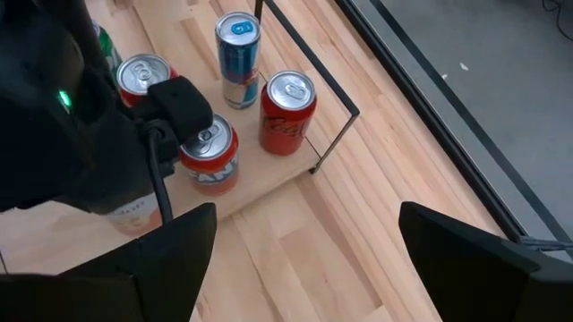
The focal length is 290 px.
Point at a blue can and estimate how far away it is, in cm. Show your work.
Pixel: (237, 29)
Endpoints: (219, 60), (257, 60)
Span in the image = 257 − 219 = 38 px
Real span ≈ 4.7 cm
Distance from the camera = focal length × real span ÷ span in the image = 290 × 4.7 ÷ 38 = 35.9 cm
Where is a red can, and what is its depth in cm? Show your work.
Pixel: (289, 93)
Endpoints: (260, 111), (313, 114)
Span in the image = √((313 − 260)² + (114 − 111)²) = 53 px
Real span ≈ 6.2 cm
Distance from the camera = focal length × real span ÷ span in the image = 290 × 6.2 ÷ 53 = 33.9 cm
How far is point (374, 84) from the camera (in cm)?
56.0
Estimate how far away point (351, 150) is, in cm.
49.9
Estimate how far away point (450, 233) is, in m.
0.078
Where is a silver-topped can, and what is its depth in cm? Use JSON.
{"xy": [209, 150], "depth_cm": 29.0}
